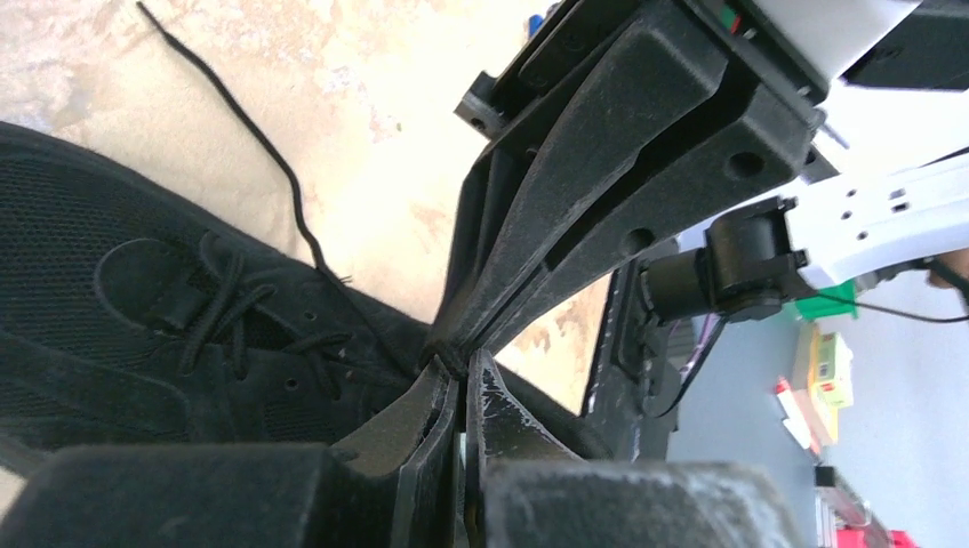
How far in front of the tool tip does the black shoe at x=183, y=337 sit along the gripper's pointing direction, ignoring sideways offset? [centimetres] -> 0.6 centimetres
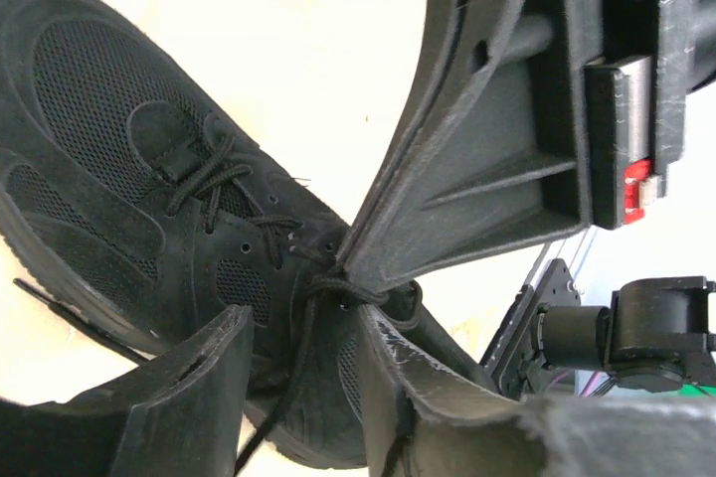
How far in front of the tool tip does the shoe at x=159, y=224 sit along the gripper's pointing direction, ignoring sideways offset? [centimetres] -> 2.7 centimetres
